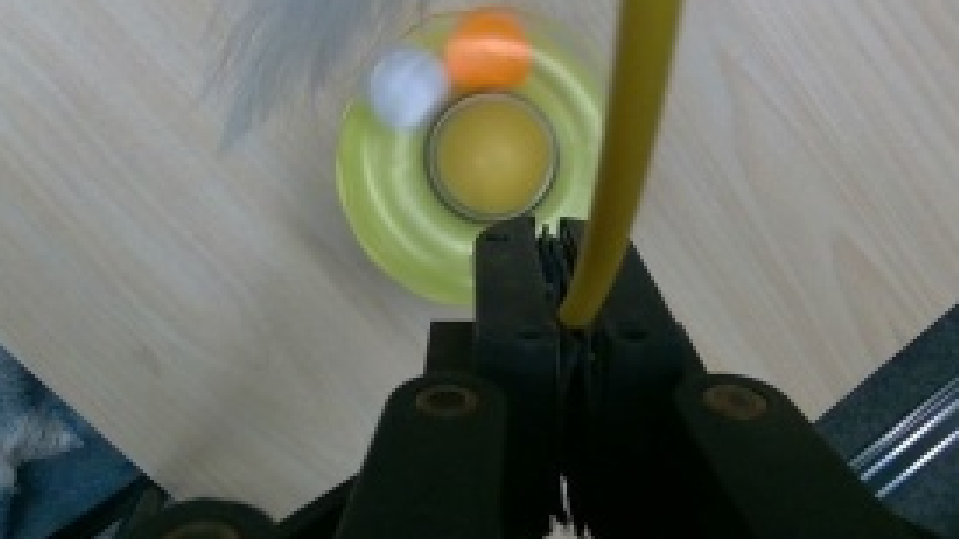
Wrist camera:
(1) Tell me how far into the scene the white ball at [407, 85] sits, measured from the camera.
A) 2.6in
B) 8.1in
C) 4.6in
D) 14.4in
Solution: B
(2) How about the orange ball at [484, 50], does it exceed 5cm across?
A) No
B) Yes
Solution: A
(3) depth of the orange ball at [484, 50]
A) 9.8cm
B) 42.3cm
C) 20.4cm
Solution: C
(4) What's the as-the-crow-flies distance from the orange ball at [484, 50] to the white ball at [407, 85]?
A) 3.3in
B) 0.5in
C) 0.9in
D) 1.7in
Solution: C
